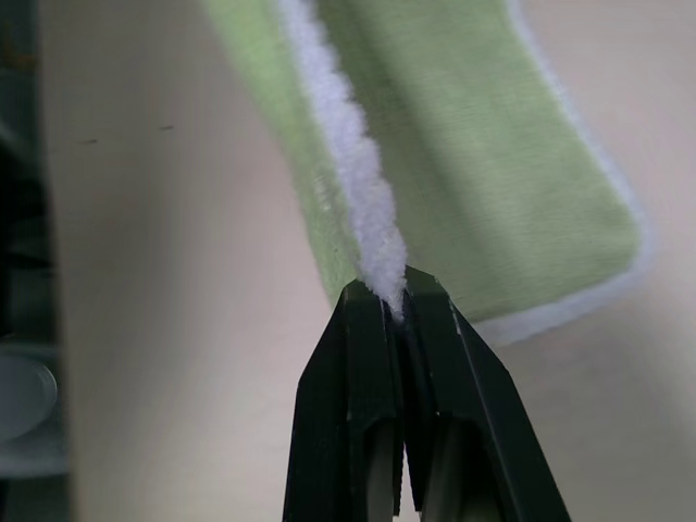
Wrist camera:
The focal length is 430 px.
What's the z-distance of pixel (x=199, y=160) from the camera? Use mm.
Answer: 195 millimetres
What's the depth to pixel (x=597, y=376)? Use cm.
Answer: 16.4 centimetres
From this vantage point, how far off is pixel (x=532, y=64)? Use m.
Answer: 0.213 metres
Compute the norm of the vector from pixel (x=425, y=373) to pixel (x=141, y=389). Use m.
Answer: 0.137 metres
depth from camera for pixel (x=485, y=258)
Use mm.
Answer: 178 millimetres
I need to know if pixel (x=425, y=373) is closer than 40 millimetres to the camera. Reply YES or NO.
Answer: NO
